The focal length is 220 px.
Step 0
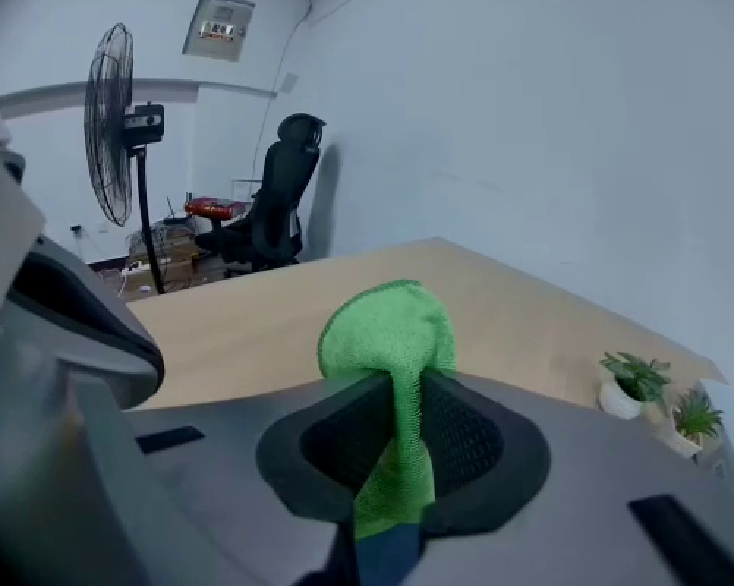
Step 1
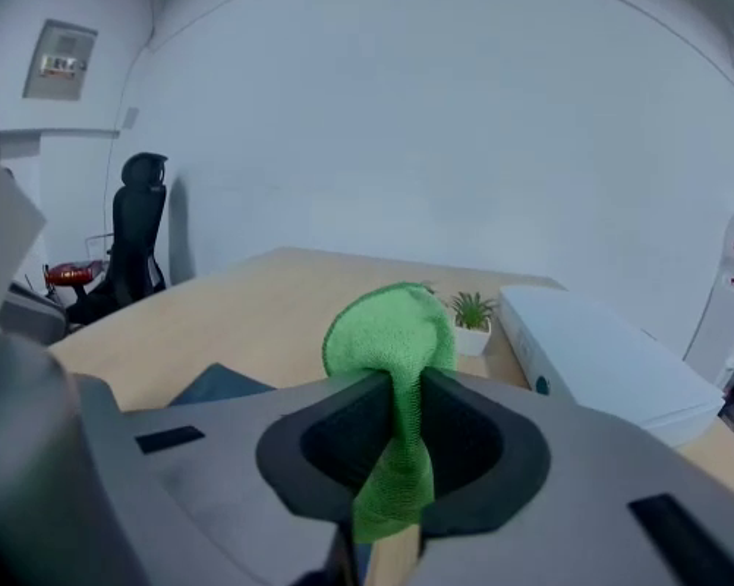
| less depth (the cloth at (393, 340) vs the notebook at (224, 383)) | cloth |
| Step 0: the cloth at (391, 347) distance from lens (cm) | 11 |
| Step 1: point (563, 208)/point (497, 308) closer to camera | point (497, 308) |
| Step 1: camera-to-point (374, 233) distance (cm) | 81 |
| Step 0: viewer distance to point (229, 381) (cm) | 20 |
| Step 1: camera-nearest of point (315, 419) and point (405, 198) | point (315, 419) |
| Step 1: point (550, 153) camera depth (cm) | 51 |
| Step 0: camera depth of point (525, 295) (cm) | 43 |
